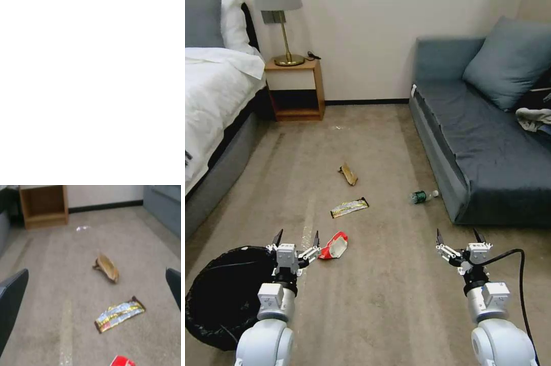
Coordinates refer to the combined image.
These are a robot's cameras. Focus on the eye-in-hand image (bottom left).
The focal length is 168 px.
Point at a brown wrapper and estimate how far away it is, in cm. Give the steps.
Position in the image: (106, 267)
Opposite edges: (96, 259), (118, 276)
Span in the image = sqrt((118 - 96)**2 + (276 - 259)**2) = 28 px
Real span ~ 15.1 cm
Depth = focal length * real span / span in the image = 168 * 15.1 / 28 = 90.6 cm
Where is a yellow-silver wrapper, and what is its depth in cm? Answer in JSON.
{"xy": [119, 314], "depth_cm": 65.6}
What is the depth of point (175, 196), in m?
1.094
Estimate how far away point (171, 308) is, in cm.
65.8
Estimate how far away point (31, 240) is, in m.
1.347
